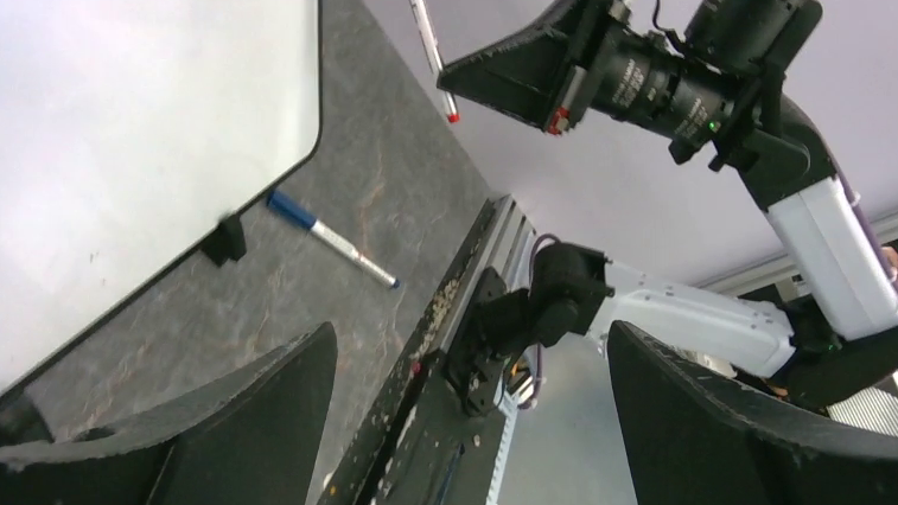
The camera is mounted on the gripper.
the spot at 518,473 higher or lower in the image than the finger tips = lower
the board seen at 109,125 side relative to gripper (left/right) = left
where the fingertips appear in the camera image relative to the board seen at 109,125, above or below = below
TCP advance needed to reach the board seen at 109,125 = 10.8 centimeters
